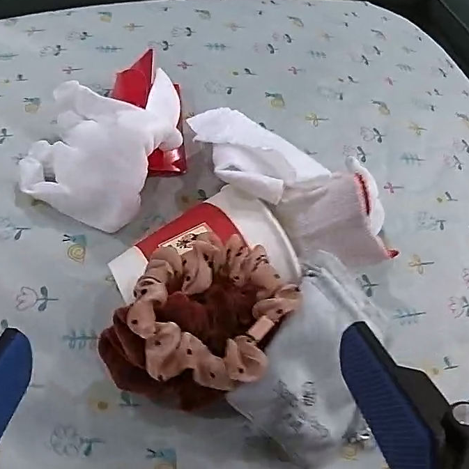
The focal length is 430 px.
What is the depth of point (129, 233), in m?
0.26
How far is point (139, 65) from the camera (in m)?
0.30
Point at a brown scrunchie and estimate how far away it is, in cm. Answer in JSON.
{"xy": [182, 345], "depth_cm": 16.1}
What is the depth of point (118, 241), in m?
0.26
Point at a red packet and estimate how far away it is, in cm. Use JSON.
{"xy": [132, 83], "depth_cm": 29.6}
